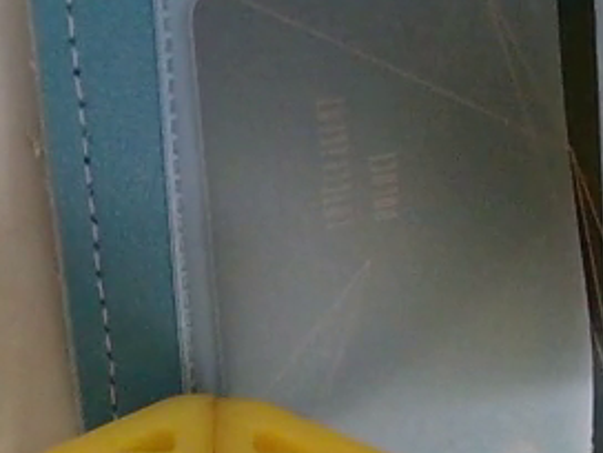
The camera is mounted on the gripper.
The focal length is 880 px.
Q: I'm checking: pixel column 601, row 263 further than 20 centimeters from the camera? Answer in JSON.
A: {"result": false}
Q: Using depth, how far is pixel column 207, row 403 from pixel column 601, row 263 in centimetres? Answer in JSON.
A: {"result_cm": 6.1}
Q: I want to know how far pixel column 162, row 203 is from the camera. (in centimetres) Answer in JSON.
A: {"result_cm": 8.9}
Q: Quick one: depth of pixel column 129, row 118 in centimetres? Answer in JSON.
A: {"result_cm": 8.5}
Q: Determine whether pixel column 477, row 109 is located at a distance greater than 5 centimeters from the camera. Answer in JSON.
A: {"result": true}
Q: Range to pixel column 280, row 103 in centimetres? Answer in JSON.
A: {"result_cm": 9.4}
